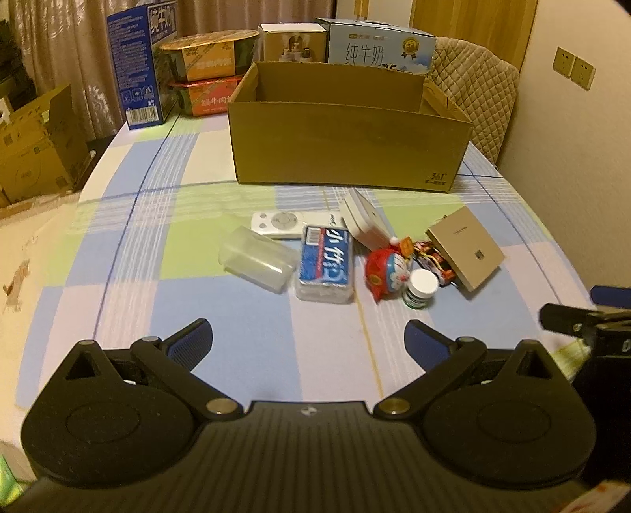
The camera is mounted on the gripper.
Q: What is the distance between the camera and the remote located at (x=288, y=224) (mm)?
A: 349 mm
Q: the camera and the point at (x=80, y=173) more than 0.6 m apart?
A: yep
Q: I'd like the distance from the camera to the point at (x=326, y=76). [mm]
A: 476 mm
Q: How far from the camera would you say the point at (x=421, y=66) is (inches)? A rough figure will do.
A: 23 in
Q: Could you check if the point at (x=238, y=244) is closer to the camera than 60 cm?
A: yep
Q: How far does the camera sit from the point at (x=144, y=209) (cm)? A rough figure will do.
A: 38 cm
